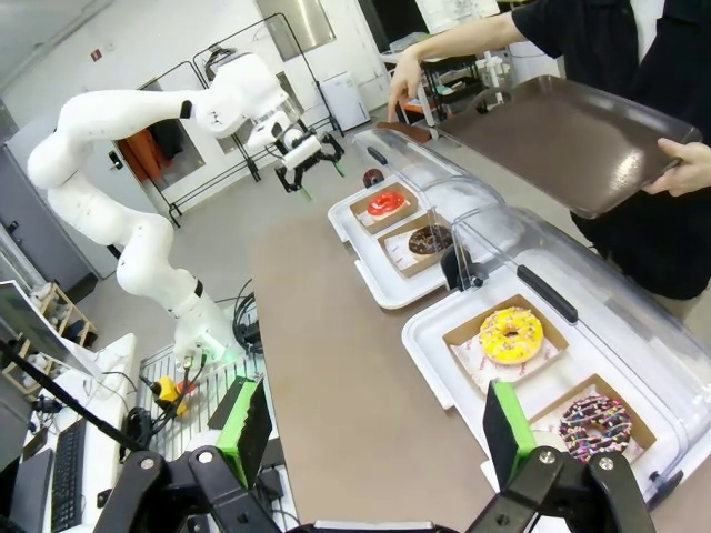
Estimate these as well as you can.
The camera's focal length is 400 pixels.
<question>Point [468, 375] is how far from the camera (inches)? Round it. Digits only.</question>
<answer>22</answer>
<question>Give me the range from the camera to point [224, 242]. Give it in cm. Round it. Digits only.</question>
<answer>308</answer>
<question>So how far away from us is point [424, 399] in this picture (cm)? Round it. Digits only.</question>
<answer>57</answer>
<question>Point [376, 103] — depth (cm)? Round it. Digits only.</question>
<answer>414</answer>
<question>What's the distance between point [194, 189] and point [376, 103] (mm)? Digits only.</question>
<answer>2163</answer>
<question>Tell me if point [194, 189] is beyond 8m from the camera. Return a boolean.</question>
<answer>False</answer>
